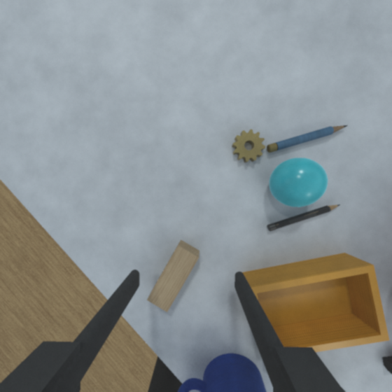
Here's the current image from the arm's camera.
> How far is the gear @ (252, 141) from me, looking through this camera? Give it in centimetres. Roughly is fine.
Approximately 20 cm.
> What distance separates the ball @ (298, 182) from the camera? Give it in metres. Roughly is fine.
Approximately 0.16 m.
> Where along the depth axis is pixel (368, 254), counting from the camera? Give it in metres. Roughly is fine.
Approximately 0.21 m.
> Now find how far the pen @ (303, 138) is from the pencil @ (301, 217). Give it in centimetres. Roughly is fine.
Approximately 10 cm.
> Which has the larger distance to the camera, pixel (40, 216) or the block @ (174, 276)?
Pixel (40, 216).
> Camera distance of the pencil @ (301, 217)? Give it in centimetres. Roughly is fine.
Approximately 20 cm.
